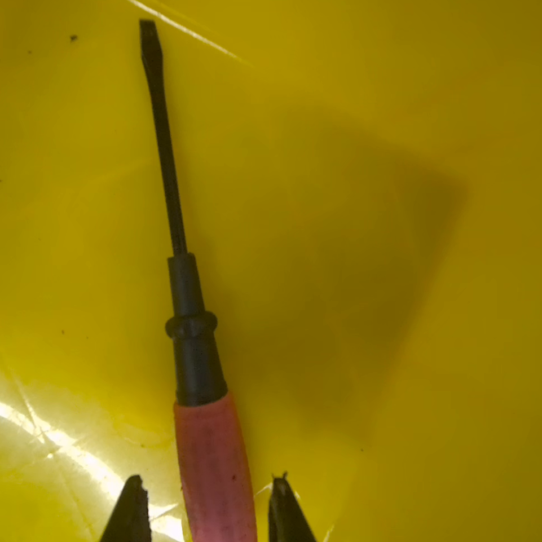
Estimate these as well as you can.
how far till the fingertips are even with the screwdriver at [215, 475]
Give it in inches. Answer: 0.5
